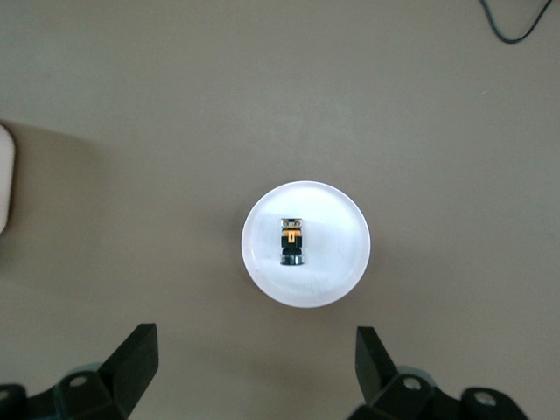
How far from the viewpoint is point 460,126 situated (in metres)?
0.470

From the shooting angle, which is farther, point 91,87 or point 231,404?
point 231,404

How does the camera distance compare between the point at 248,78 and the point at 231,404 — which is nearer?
the point at 248,78

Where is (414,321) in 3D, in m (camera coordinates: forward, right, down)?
(0.506, 0.198, 0.165)

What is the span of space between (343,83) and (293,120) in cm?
8.7

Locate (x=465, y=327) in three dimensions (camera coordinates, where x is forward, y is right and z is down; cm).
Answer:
(50.0, 27.2, 17.3)

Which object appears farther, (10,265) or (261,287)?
(10,265)

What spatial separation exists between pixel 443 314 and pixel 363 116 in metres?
0.314

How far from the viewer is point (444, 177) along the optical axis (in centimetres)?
47.9

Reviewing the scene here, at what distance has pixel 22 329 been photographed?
56.9 cm

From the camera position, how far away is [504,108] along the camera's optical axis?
462mm

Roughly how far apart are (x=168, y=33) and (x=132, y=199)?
253mm

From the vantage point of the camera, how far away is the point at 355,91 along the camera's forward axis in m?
0.478

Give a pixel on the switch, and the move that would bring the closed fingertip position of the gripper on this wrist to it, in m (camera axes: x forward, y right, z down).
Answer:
(292, 241), offset (0.304, 0.025, -0.018)

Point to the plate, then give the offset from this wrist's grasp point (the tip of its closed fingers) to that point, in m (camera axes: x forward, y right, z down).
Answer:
(340, 262), offset (0.334, 0.097, 0.016)

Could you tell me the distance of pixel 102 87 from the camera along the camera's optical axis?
1.675 ft

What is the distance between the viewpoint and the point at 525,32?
1.476 ft

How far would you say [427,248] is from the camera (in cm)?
49.3

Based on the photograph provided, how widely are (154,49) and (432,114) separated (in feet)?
1.357
